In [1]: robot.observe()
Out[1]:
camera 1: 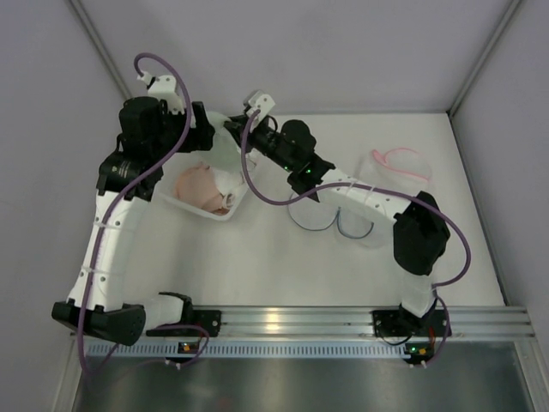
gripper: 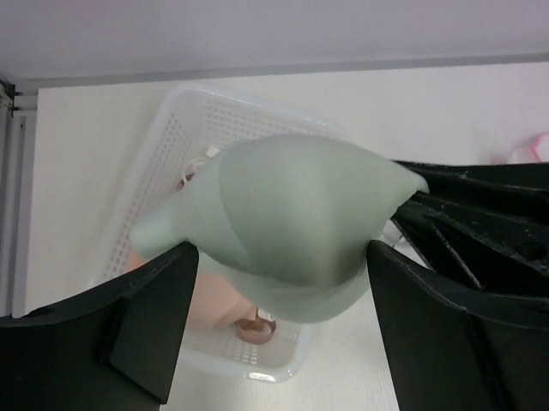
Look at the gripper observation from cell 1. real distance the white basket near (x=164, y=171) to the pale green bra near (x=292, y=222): 38 cm.
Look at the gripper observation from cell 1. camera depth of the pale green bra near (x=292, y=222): 14 cm.
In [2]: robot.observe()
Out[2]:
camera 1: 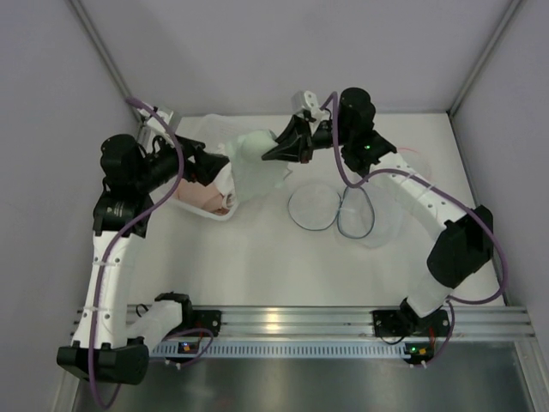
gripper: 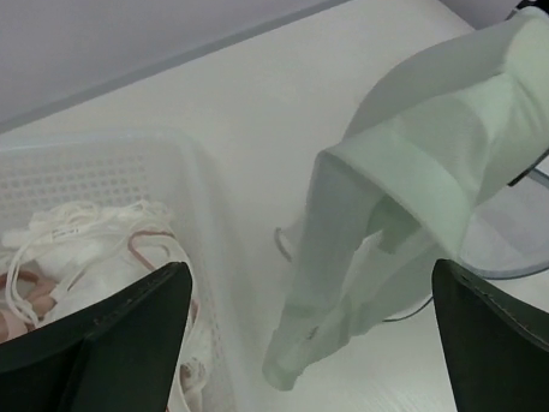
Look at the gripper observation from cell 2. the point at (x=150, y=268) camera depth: 42 cm.
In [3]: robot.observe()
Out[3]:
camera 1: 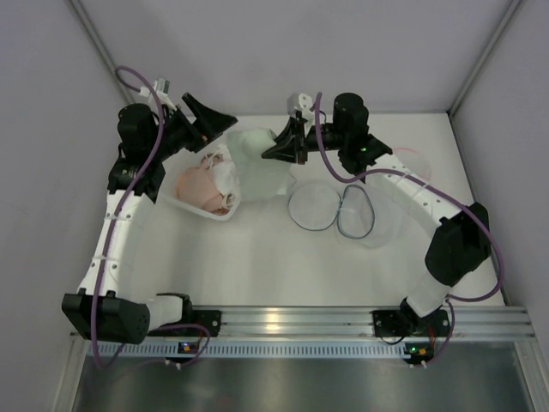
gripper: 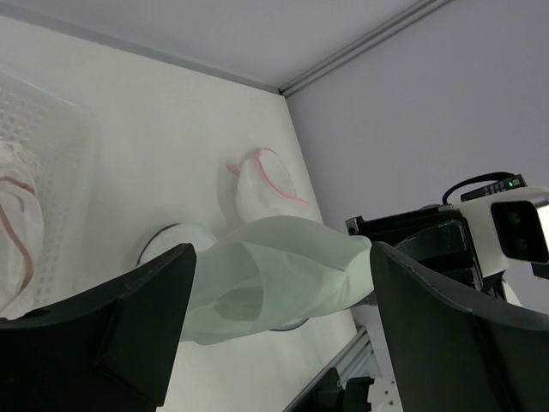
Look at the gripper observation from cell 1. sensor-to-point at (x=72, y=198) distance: 51 cm.
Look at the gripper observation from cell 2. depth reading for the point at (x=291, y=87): 71 cm.
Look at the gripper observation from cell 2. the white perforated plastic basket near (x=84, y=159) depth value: 50 cm.
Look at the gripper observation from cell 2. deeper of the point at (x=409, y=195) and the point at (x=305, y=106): The point at (x=305, y=106).
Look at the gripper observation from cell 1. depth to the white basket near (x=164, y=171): 47 cm.
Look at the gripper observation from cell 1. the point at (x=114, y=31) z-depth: 51 cm.
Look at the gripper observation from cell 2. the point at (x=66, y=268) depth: 48 cm.
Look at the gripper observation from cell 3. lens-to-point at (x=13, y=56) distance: 44 cm.
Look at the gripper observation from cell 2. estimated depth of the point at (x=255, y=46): 75 cm.
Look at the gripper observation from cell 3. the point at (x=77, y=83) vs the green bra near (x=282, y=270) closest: The green bra near (x=282, y=270).
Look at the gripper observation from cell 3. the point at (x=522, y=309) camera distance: 7 cm.
